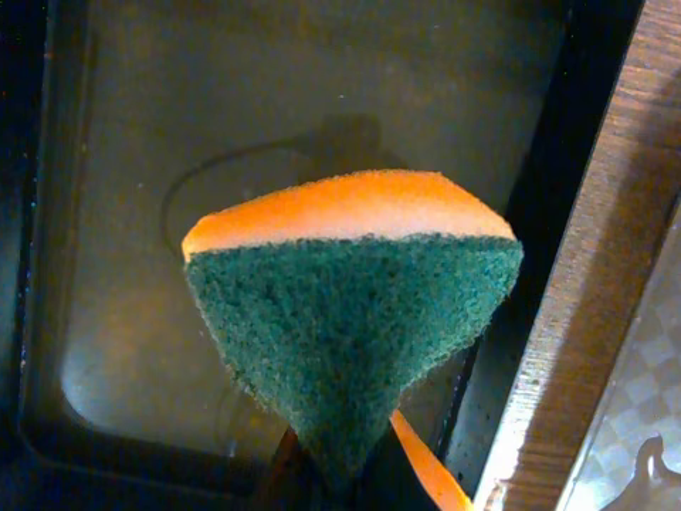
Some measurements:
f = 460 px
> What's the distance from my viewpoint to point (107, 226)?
~178 mm
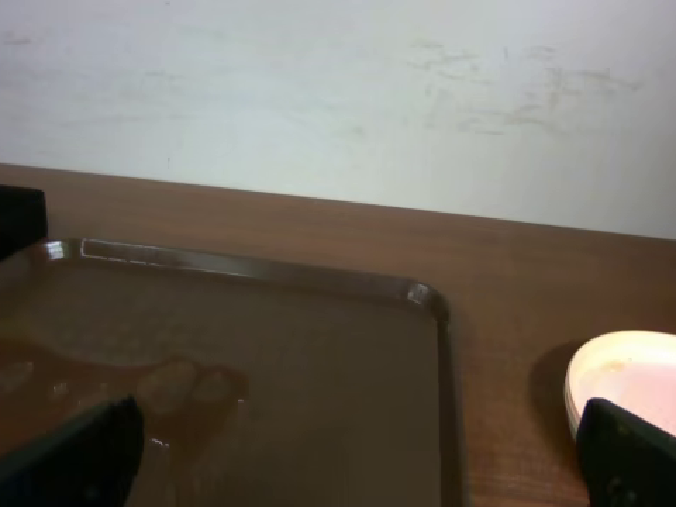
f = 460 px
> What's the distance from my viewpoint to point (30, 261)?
~447 mm
